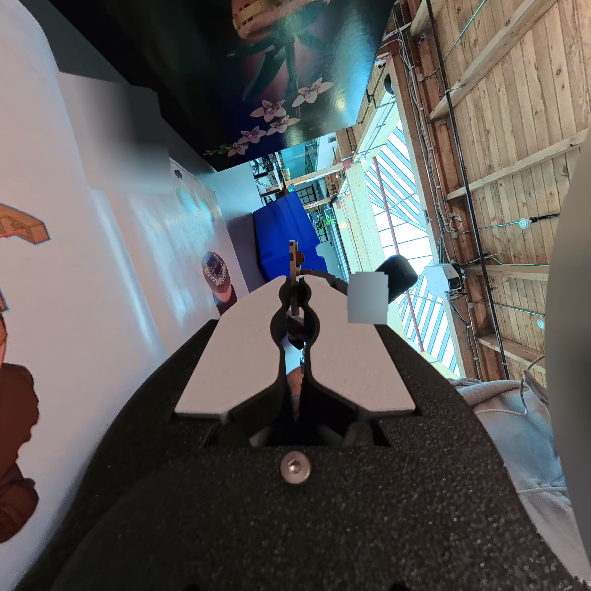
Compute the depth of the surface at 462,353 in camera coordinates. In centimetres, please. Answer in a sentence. The surface at 462,353 sits about 453.1 cm away.
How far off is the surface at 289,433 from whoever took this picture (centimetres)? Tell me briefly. Close to 16.9 cm.
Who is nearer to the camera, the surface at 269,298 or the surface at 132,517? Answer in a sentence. The surface at 132,517 is nearer.
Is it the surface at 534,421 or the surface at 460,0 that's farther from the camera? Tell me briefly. The surface at 460,0.
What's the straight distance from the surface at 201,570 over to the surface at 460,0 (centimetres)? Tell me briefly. Around 534.0 cm, point to point.
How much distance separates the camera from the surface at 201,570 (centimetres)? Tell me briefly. 3.8 cm, roughly.
